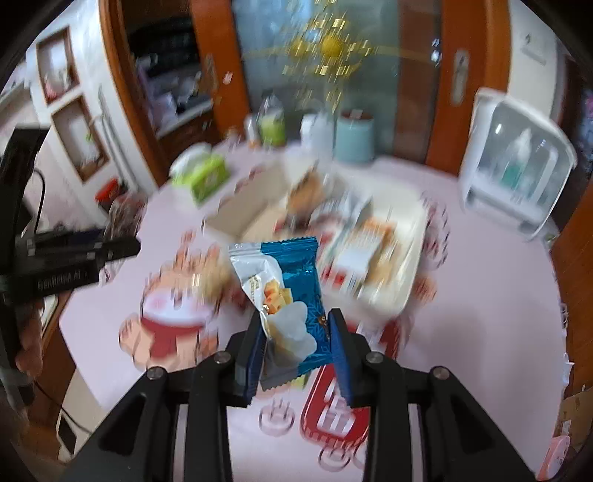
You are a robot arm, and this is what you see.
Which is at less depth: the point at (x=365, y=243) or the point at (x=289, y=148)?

The point at (x=365, y=243)

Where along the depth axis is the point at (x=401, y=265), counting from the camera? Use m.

0.337m

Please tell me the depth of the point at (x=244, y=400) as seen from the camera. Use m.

0.064m

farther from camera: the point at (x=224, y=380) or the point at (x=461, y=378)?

The point at (x=461, y=378)

